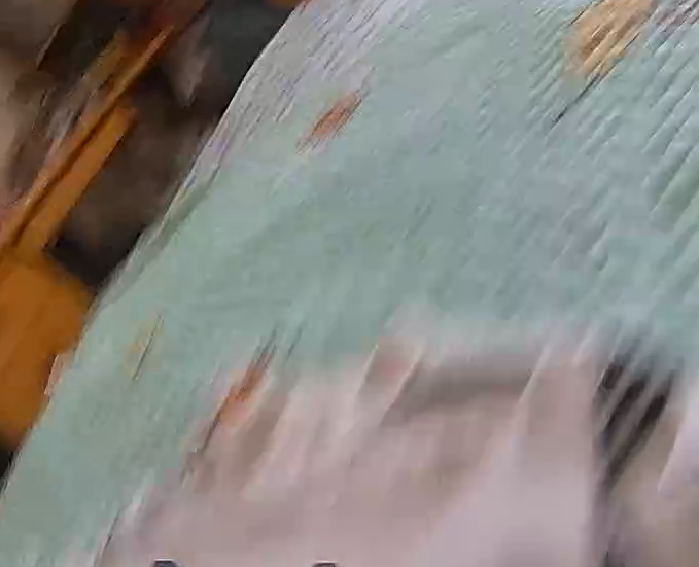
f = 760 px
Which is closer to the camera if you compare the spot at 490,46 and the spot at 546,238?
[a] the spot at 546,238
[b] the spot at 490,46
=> [a] the spot at 546,238
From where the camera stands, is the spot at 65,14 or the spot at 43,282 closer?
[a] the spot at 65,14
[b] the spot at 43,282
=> [b] the spot at 43,282
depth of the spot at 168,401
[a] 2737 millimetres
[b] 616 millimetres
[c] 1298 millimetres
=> [b] 616 millimetres
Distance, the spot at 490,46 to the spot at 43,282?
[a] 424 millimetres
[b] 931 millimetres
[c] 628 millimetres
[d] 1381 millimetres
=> [d] 1381 millimetres
